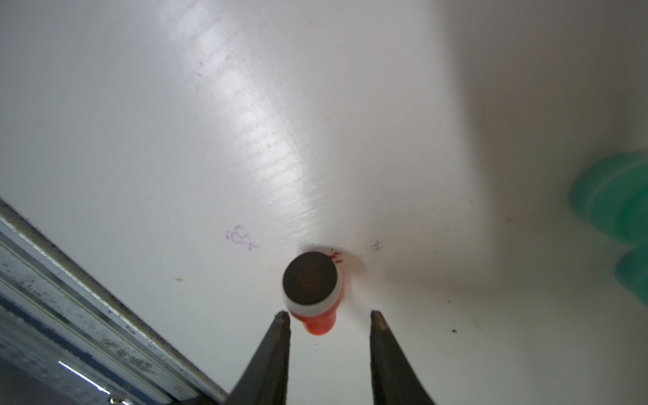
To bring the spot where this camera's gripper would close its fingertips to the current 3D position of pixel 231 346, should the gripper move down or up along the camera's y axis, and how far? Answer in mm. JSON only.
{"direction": "down", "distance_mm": 42}

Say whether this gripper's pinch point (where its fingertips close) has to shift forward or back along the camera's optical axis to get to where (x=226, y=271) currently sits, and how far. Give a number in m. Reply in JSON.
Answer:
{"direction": "forward", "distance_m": 0.026}

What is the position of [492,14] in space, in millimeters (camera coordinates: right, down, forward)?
(48, -51, 68)

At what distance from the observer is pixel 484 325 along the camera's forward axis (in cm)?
12.9

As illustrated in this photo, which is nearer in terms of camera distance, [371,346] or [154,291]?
[371,346]

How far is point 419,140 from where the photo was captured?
85 millimetres

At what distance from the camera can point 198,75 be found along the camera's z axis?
79 millimetres

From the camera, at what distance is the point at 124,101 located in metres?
0.09

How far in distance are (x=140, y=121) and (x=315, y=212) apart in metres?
0.08

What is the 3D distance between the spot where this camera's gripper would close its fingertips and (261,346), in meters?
0.03

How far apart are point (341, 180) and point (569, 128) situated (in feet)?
0.27

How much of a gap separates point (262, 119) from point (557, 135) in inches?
4.23

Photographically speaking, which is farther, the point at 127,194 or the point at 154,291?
the point at 154,291

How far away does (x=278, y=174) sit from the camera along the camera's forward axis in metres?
0.09

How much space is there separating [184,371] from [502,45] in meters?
0.26

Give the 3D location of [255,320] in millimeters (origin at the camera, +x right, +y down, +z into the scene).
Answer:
(-45, 70, 139)

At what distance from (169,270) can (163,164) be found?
6.0cm

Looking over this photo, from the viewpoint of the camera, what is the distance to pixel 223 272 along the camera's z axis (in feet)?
0.40

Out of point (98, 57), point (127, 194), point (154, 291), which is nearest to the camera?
point (98, 57)

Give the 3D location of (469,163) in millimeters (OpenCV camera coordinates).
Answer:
(54, -13, 88)

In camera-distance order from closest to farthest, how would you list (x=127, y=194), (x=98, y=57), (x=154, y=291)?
(x=98, y=57) < (x=127, y=194) < (x=154, y=291)

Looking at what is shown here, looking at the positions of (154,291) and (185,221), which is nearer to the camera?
(185,221)

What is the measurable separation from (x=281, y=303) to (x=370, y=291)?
5.1 cm

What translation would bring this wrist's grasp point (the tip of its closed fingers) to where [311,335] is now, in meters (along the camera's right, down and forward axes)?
(-0.012, 0.029, 0.047)

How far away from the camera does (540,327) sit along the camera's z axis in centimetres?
12.7

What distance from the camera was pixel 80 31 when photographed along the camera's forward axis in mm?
76

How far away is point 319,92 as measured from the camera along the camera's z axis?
0.08 meters
